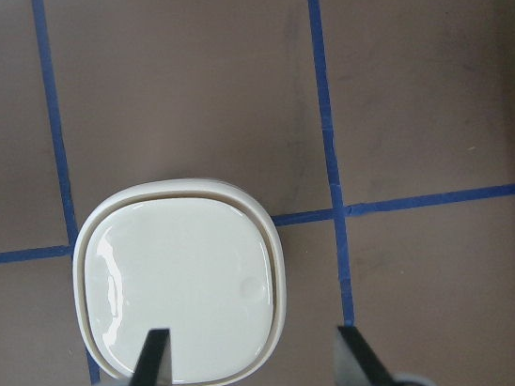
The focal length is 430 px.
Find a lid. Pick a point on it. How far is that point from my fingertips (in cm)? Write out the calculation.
Where the fingertips would meet: pixel (252, 352), depth: about 16.0 cm
Lid: pixel (179, 285), depth: about 26.6 cm
Ahead = object depth - fingertip depth = 26.6 - 16.0 = 10.6 cm
Right of the fingertips: about -3.7 cm
Down from the fingertips: about -0.1 cm
Straight-line distance = sqrt(ahead^2 + right^2 + down^2) = sqrt(10.6^2 + (-3.7)^2 + (-0.1)^2) = 11.2 cm
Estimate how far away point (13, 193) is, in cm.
39.6
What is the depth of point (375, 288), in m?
0.401
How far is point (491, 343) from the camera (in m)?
0.404
